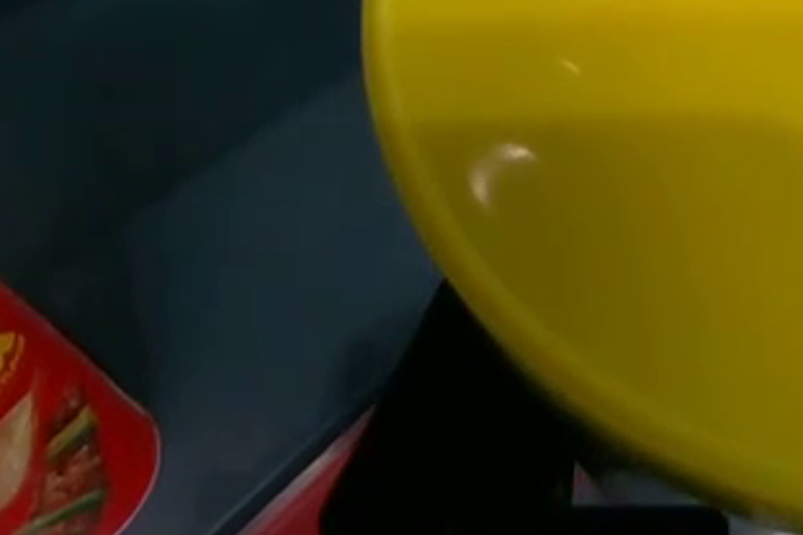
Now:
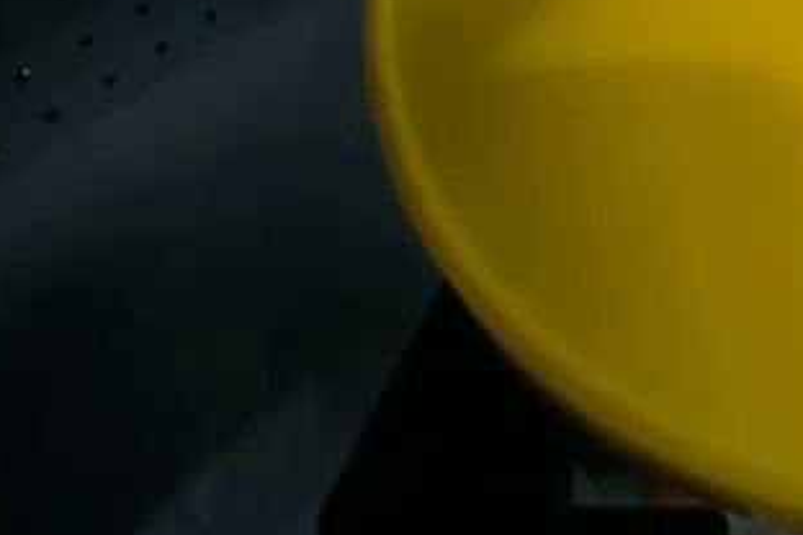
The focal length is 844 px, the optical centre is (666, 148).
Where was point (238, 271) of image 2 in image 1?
[275, 31]
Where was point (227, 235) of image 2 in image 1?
[269, 9]
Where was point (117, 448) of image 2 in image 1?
[186, 130]
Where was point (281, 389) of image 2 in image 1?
[304, 104]
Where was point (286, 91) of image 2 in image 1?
out of view
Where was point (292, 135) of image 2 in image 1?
out of view
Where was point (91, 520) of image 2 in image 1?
[168, 170]
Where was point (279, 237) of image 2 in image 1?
[306, 13]
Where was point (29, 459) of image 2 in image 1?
[126, 131]
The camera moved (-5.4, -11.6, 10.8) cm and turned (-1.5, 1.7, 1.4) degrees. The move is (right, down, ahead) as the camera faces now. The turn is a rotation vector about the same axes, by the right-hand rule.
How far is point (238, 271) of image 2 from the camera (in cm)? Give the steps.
Match in image 1: (275, 31)
Lens distortion: small
Without the rotation = (275, 31) rotated by (1.5, -1.7, -1.4) degrees = (239, 17)
Disparity in y = 17 - 271 = -254 px
Pixels from centre = 17 - 148 = -131 px
Depth = (focal length * move down - pixels from centre * move ahead) / disparity = (844 * (-11.6) - (-131) * 10.8) / (-254) = (-9790.4 - (-1414.8)) / (-254) = -8375.6 / (-254) = 33.0 cm
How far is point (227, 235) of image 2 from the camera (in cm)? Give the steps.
Match in image 1: (269, 9)
Lens distortion: small
Without the rotation = (269, 9) rotated by (1.5, -1.7, -1.4) degrees = (232, -6)
Disparity in y = -6 - 235 = -241 px
Pixels from centre = -6 - 148 = -154 px
Depth = (focal length * move down - pixels from centre * move ahead) / disparity = (844 * (-11.6) - (-154) * 10.8) / (-241) = (-9790.4 - (-1663.2)) / (-241) = -8127.2 / (-241) = 33.7 cm
